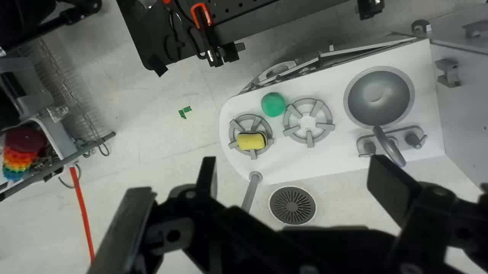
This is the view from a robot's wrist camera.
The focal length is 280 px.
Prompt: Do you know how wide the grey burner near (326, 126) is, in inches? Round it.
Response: 5 in

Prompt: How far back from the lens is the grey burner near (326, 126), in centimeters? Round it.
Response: 77 cm

